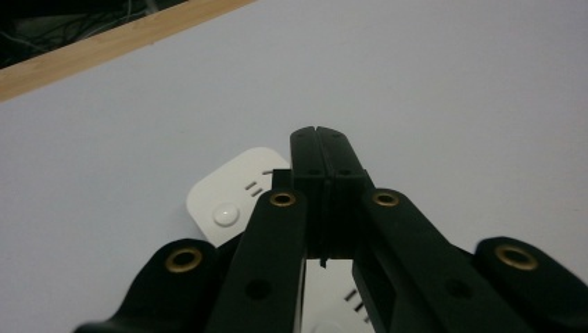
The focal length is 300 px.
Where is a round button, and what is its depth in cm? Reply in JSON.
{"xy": [225, 214], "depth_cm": 17.2}
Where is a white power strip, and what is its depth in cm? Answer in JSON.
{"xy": [223, 196], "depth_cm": 18.0}
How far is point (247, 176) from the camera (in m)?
0.188
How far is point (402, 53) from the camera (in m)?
0.312
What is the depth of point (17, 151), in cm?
24.7
